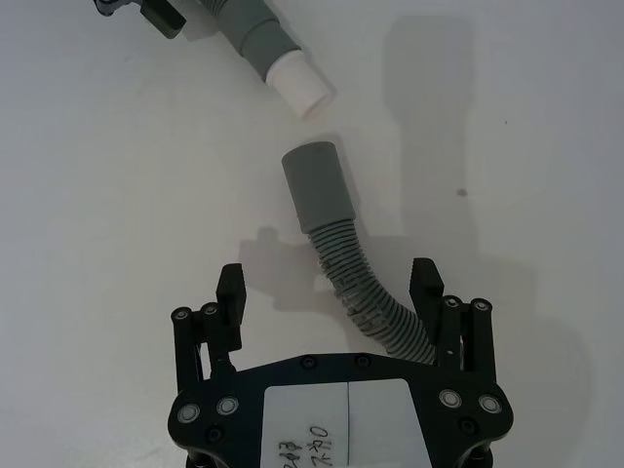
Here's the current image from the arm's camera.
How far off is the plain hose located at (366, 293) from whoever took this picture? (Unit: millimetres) About 182 mm.
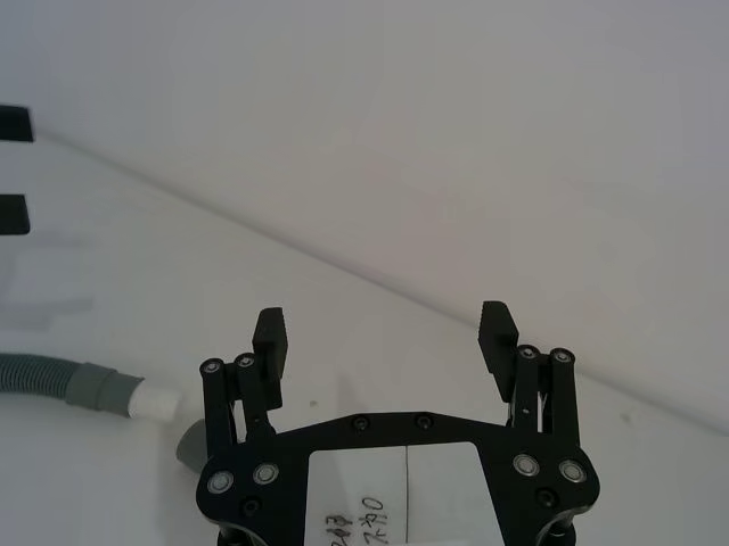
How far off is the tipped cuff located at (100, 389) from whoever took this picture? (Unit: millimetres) About 272 mm.
